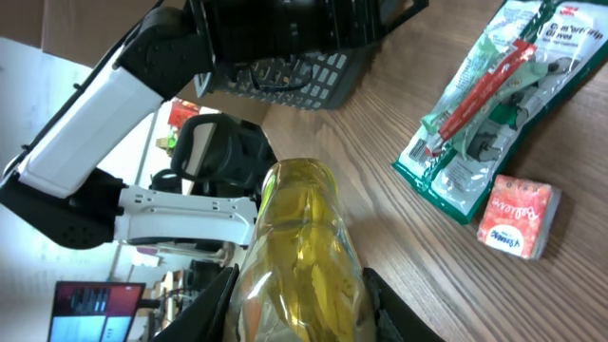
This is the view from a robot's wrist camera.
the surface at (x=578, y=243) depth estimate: 278 mm.
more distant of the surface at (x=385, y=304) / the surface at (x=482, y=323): The surface at (x=482, y=323).
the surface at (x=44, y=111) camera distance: 2196 mm.
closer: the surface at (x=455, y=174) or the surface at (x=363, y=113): The surface at (x=455, y=174).
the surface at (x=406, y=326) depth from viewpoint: 61 mm.
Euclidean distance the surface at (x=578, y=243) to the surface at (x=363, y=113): 374 mm.
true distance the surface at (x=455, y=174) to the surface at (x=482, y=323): 169 mm.
